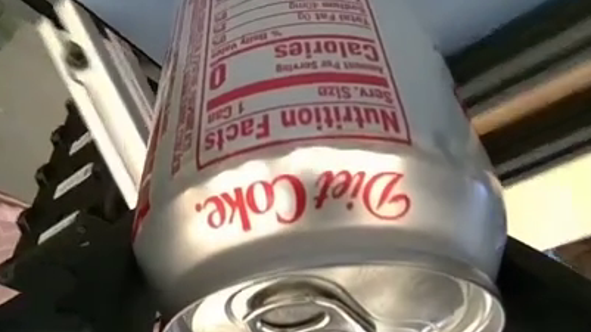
- Which is the more distant of the silver can located at (319, 143) and the spot at (65, 45)?
A) the silver can located at (319, 143)
B) the spot at (65, 45)
- B
- If you stretched a string from the silver can located at (319, 143) straight to the spot at (431, 307), how long would it be?
A) 1.5 inches
B) 3.0 inches
- A
- How long would a straight line from the spot at (289, 121) to the spot at (65, 45) be?
A) 4.1 inches
B) 7.4 inches
- A
